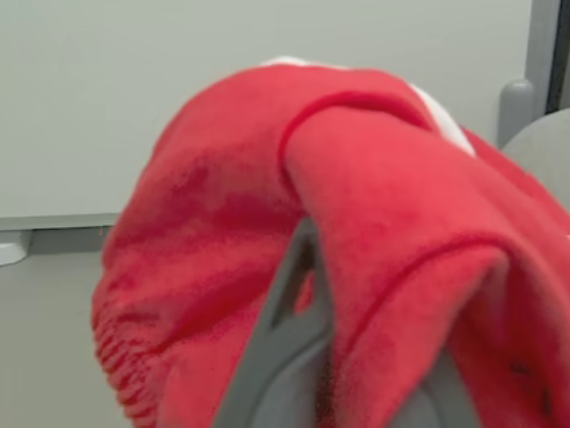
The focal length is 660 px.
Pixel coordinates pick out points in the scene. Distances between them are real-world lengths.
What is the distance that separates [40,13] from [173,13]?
5.61 inches

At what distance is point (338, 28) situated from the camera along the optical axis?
2.269ft

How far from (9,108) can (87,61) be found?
12.0 cm

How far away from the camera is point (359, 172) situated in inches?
3.17

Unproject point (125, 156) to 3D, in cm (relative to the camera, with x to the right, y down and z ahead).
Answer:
(-19.4, -7.1, 81.3)

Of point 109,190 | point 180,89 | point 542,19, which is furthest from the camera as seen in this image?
point 109,190

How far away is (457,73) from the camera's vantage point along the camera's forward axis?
2.331 feet

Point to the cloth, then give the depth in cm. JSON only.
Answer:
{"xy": [385, 255], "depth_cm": 7.4}

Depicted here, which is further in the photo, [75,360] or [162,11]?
[75,360]

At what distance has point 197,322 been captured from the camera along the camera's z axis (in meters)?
0.110

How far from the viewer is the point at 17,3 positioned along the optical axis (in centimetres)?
70.7

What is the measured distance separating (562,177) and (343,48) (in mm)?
368

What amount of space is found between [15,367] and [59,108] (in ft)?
0.998

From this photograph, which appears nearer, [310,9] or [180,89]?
[310,9]

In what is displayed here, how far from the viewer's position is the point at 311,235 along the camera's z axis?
8.5 cm

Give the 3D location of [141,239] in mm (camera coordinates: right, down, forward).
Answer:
(-25, 5, 119)

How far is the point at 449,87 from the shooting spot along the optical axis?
0.720 m

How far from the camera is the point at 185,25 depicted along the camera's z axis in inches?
27.78
